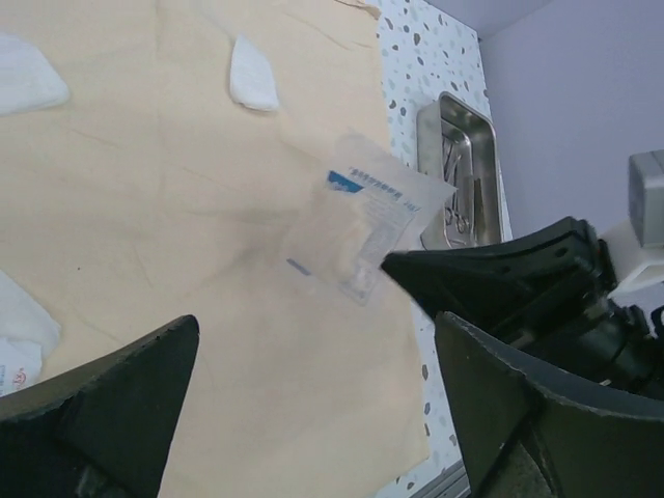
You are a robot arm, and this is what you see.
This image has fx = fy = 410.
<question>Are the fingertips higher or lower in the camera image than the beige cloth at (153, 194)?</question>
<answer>Lower</answer>
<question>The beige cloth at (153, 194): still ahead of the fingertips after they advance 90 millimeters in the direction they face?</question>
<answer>Yes</answer>
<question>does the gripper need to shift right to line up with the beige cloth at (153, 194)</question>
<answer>No</answer>
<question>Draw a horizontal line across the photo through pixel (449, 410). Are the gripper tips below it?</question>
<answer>No</answer>
